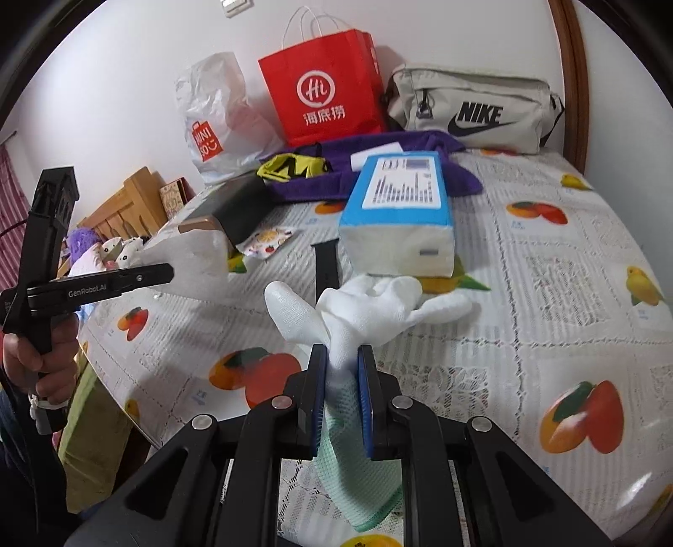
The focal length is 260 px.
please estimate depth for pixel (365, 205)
approx. 20.4 cm
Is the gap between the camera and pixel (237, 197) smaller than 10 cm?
no
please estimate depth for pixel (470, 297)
approx. 18.6 cm
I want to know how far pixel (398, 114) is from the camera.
approx. 44.1 cm
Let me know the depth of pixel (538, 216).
approx. 23.1 cm
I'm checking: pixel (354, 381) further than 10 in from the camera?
no
